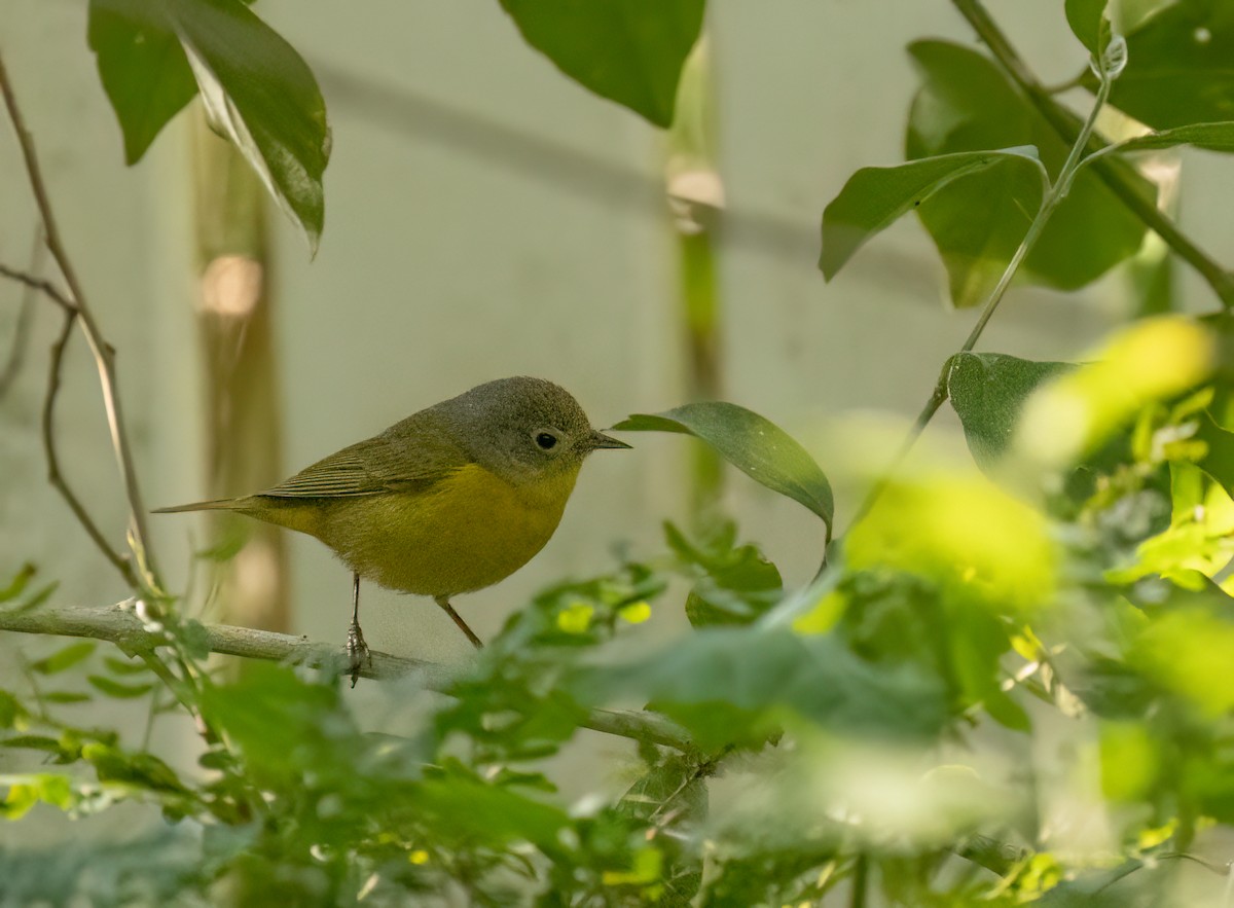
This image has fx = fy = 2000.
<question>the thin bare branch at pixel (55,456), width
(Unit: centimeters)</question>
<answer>0.3 cm</answer>
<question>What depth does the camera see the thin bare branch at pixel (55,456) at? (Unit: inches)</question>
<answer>18.8 in</answer>
